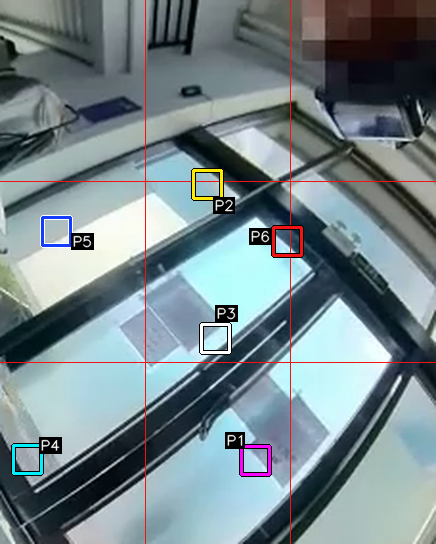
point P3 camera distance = 1.64 metres
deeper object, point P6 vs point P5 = Point P6
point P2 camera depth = 2.41 metres
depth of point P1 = 1.33 metres
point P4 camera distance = 1.00 metres
